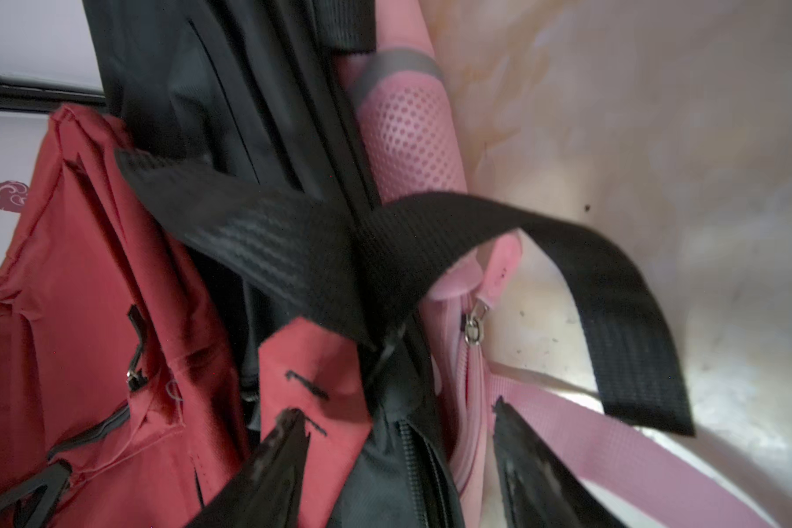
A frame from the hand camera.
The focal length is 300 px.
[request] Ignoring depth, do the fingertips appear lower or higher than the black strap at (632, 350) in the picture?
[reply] lower
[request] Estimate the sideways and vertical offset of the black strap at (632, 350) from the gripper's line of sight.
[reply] right 3.2 in, then up 0.4 in
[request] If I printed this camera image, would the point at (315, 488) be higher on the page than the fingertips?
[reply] no
